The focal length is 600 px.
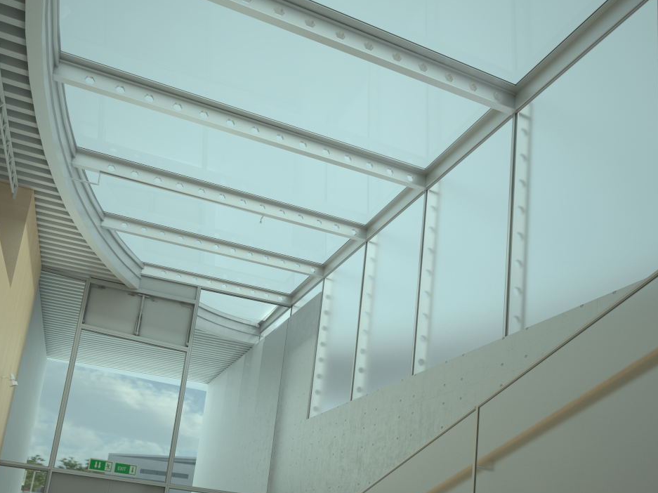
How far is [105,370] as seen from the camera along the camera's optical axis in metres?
10.6

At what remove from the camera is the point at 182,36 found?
6.63m

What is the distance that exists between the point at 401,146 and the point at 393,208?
1347 mm

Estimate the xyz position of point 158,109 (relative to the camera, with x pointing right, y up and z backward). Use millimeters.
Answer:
(-1879, 1429, -7242)

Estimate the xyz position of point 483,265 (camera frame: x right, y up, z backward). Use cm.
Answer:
(164, -20, -657)

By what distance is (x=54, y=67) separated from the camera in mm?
6904

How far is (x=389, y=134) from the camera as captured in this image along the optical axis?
7811mm

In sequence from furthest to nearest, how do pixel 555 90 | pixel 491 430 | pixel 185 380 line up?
pixel 185 380
pixel 555 90
pixel 491 430

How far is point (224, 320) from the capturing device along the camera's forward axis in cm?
1195

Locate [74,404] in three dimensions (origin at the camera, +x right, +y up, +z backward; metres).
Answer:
(-4.49, -2.68, -10.15)

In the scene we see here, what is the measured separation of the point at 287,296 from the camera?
501 inches

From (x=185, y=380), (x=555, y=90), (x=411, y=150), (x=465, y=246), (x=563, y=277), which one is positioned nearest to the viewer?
(x=563, y=277)

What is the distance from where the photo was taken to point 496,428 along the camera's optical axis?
3057 millimetres

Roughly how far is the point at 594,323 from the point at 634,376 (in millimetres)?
362

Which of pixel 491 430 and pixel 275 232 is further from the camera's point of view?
pixel 275 232

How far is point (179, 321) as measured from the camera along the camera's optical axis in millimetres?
11608

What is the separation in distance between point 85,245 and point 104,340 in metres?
1.83

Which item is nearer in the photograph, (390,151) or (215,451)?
(390,151)

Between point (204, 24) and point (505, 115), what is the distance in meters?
3.22

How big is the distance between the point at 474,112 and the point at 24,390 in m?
8.24

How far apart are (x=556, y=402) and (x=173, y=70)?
18.6ft

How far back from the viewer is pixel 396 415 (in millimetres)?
7162

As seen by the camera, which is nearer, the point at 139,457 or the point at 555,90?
the point at 555,90
